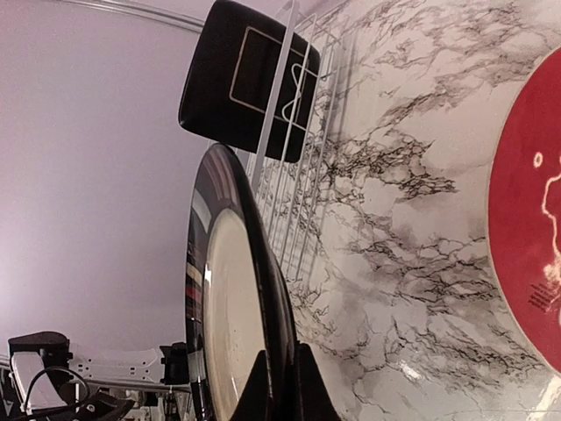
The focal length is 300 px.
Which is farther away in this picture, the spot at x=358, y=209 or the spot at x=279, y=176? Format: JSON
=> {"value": "spot at x=279, y=176"}
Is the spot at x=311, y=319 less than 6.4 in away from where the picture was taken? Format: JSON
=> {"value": false}
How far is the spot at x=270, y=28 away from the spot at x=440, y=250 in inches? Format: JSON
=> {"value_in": 12.9}
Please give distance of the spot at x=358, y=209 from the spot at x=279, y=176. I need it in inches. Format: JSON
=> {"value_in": 9.1}
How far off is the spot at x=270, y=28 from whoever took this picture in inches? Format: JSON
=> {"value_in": 13.6}
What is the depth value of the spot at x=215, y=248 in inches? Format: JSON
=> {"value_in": 8.3}
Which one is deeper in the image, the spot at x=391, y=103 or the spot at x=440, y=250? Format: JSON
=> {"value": "spot at x=391, y=103"}
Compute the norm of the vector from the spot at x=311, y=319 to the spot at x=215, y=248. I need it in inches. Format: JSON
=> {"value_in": 8.9}
